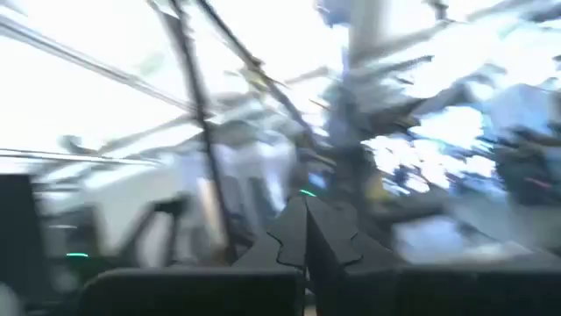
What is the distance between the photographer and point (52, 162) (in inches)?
111.13

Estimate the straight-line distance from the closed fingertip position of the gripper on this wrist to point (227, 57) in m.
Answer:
2.952

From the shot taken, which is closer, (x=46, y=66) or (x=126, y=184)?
(x=46, y=66)

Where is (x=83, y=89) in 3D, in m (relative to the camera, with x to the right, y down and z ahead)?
(-1.802, -0.645, 2.609)

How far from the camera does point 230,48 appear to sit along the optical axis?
280.9cm

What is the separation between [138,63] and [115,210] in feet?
4.999

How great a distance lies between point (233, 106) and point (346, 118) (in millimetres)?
1212

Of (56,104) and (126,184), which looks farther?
(126,184)

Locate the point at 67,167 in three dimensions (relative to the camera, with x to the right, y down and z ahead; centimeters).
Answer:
(-217.8, 7.7, 290.3)

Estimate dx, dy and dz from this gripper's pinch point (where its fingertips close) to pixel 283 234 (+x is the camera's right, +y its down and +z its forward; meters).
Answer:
(-0.009, 0.001, -0.036)

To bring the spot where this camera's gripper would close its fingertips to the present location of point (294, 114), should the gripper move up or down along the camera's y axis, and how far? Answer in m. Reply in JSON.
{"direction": "up", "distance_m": 0.503}

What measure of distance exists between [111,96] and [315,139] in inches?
80.65

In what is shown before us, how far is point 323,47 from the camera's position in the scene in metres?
3.014

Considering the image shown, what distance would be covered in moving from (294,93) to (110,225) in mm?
2399

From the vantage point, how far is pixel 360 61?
3076 millimetres

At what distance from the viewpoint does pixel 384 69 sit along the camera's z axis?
3053 millimetres

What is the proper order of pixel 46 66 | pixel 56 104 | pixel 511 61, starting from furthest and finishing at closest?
pixel 511 61
pixel 56 104
pixel 46 66

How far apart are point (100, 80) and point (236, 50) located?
1294 millimetres

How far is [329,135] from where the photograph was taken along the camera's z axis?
2.963m

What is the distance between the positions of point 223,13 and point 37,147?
2.225 m

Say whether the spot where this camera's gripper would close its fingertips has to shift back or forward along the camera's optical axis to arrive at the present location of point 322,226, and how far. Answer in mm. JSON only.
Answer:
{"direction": "back", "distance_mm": 29}

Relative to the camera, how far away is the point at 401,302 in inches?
1.57

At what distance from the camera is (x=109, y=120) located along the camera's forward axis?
112.33 inches

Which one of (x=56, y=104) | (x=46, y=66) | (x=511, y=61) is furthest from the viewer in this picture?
(x=511, y=61)

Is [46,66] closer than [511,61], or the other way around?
[46,66]

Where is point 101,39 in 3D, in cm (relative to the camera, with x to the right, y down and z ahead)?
(-154.2, -104.9, 245.1)

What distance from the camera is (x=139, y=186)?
9.967 feet
